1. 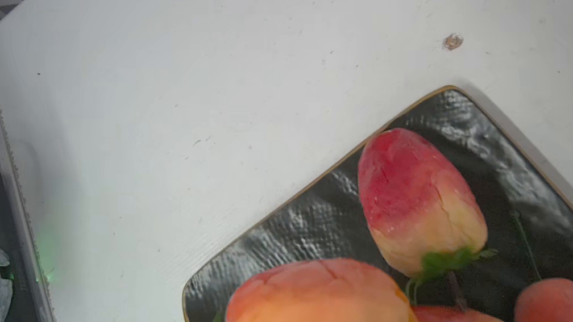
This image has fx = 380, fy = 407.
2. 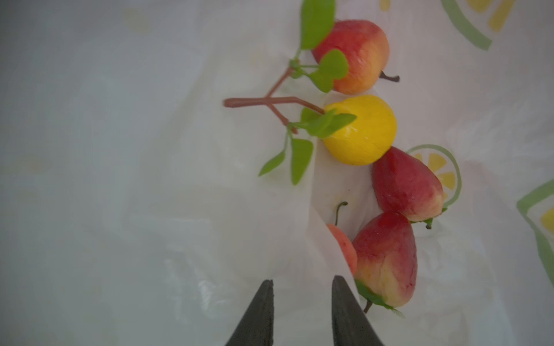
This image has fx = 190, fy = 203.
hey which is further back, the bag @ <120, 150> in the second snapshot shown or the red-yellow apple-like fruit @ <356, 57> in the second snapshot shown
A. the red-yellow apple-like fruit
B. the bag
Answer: A
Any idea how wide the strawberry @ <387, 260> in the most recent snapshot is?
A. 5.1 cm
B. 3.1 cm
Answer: A
